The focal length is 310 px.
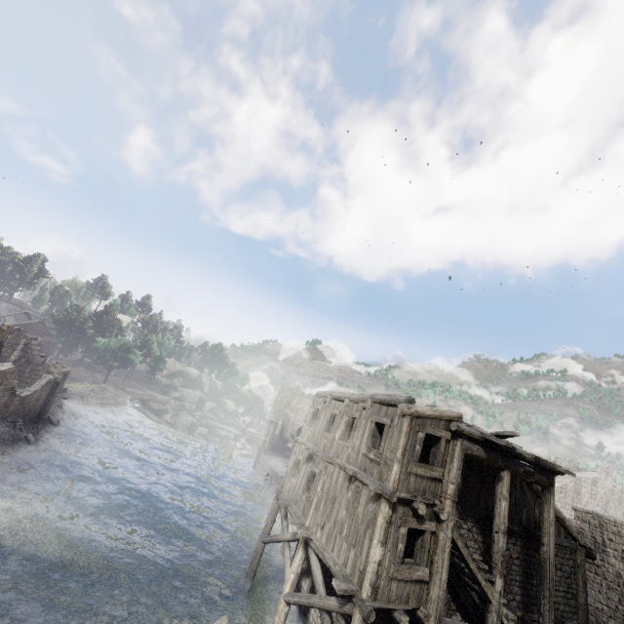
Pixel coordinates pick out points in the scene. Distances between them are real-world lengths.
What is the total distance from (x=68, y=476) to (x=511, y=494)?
2728 cm

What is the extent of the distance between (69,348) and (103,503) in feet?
239

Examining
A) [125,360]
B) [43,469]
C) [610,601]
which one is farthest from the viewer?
[125,360]

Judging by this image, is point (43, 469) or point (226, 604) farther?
point (43, 469)

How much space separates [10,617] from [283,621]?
29.6 ft

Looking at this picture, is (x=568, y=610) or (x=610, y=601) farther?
(x=610, y=601)

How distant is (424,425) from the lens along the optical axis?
1049 cm

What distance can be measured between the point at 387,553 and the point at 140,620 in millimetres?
10236

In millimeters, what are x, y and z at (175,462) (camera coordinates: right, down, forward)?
(-15122, 16748, 34688)

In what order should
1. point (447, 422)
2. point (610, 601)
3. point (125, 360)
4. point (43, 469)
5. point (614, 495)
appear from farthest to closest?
1. point (125, 360)
2. point (614, 495)
3. point (43, 469)
4. point (610, 601)
5. point (447, 422)

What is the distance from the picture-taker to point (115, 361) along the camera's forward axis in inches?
2589

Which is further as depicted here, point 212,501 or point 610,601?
point 212,501

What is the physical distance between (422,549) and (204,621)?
10063 mm

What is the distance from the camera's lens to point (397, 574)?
903 cm

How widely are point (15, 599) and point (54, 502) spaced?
8504 millimetres

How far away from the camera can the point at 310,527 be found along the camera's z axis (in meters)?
12.6

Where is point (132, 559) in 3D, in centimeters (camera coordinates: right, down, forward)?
(-888, 1220, 1540)

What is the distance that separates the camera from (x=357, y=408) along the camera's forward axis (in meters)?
13.6

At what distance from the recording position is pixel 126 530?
17766 millimetres

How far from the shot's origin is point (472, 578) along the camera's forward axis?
1080 cm

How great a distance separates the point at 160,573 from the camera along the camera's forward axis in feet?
49.2

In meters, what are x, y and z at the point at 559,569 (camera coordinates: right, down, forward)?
(10.72, 11.18, 13.53)

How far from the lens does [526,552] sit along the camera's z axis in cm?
1323
